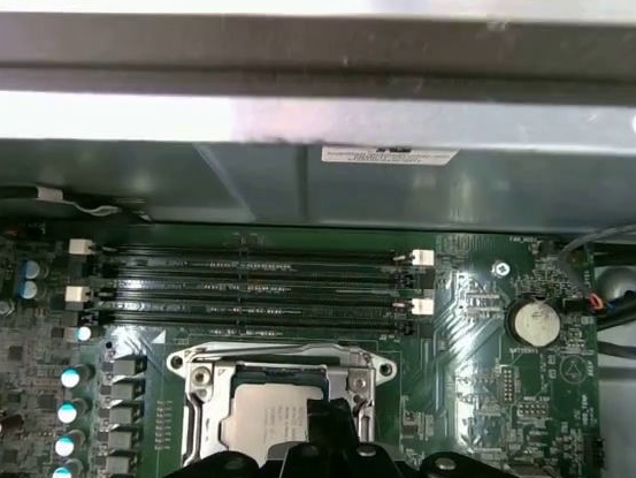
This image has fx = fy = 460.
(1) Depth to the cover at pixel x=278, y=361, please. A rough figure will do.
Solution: Roughly 20 centimetres from the viewpoint.
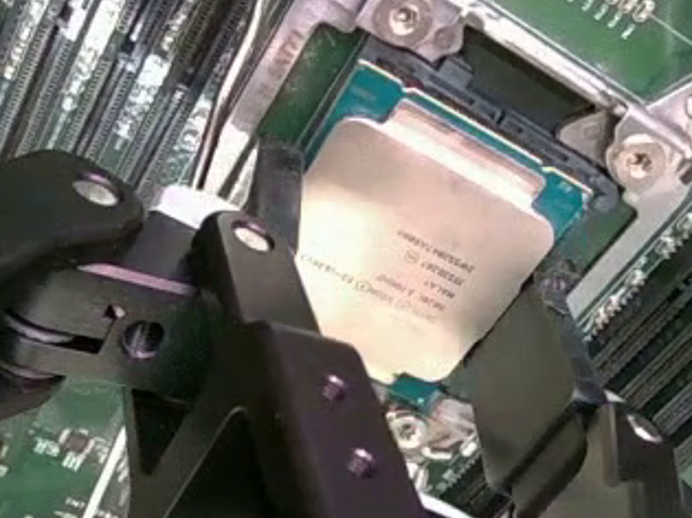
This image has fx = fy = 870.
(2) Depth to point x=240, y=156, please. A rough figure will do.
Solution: Roughly 15 centimetres from the viewpoint.
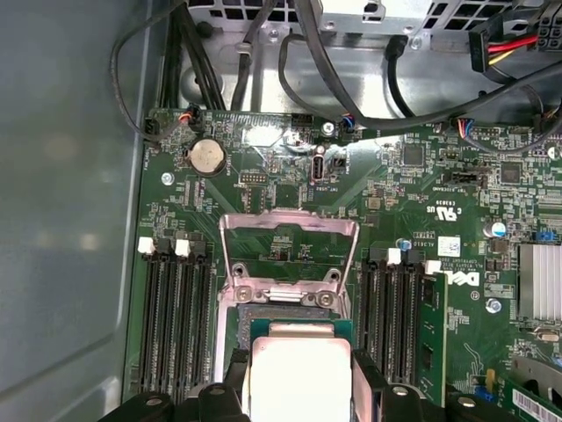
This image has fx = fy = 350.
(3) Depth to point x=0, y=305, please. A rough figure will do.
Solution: Roughly 11 centimetres from the viewpoint.
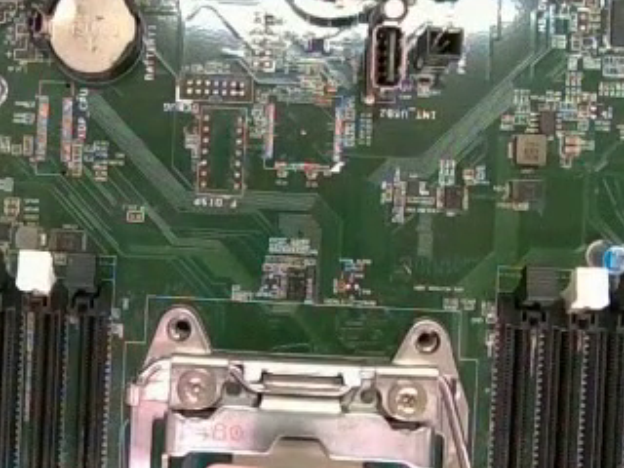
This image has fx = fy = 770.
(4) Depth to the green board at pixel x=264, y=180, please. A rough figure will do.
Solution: Roughly 18 centimetres from the viewpoint.
